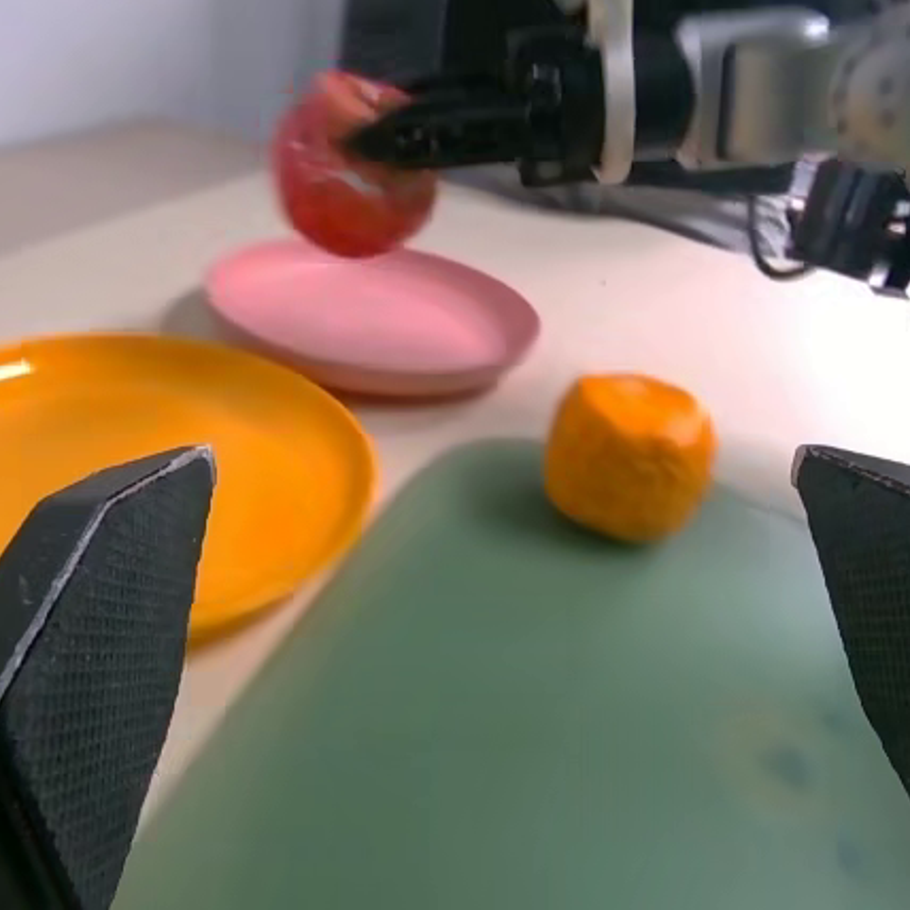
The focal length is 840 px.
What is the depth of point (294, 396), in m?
0.378
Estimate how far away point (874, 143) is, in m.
0.317
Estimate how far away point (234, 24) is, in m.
0.981
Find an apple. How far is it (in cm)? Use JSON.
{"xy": [351, 209], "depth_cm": 35.9}
